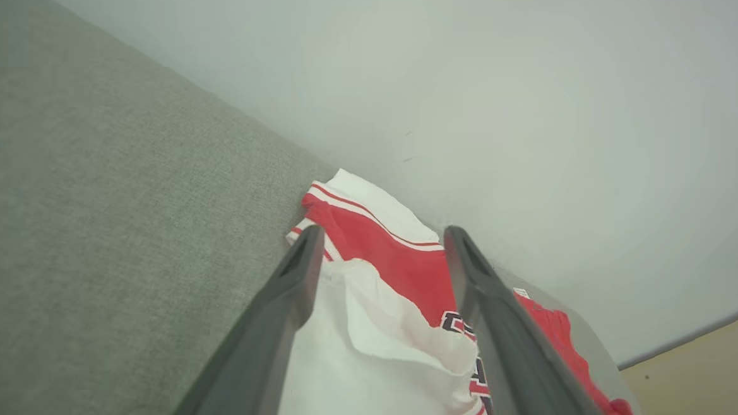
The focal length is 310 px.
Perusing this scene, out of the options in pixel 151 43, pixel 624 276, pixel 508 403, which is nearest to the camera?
pixel 508 403

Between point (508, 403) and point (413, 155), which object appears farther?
point (413, 155)

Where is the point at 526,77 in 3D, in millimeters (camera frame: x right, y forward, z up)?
(236, 453, 195)

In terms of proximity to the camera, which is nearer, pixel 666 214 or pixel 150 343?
pixel 150 343

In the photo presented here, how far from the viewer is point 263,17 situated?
0.391 metres

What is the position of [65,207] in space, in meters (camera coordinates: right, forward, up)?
(-0.140, 0.139, 0.000)

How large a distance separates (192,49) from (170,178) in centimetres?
31.9

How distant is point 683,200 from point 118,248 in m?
0.926

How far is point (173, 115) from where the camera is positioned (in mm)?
230

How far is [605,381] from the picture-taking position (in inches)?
17.14

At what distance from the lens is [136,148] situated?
0.610 ft

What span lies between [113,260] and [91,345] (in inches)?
1.50

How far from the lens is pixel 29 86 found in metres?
0.167

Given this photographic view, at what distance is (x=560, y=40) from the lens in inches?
16.64

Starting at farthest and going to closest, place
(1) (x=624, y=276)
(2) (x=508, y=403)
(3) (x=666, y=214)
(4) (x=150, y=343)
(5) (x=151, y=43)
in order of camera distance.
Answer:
1. (1) (x=624, y=276)
2. (3) (x=666, y=214)
3. (5) (x=151, y=43)
4. (4) (x=150, y=343)
5. (2) (x=508, y=403)

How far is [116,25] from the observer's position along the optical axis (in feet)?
1.267

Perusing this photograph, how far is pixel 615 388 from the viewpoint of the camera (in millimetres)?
444

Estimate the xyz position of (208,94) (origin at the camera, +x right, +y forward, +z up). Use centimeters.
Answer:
(-15.1, 28.9, 10.7)

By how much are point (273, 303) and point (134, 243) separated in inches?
4.64

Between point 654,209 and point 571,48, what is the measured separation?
44.8 centimetres

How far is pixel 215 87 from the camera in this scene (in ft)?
1.453

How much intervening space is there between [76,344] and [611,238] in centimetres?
87.6

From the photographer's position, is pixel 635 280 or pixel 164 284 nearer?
pixel 164 284
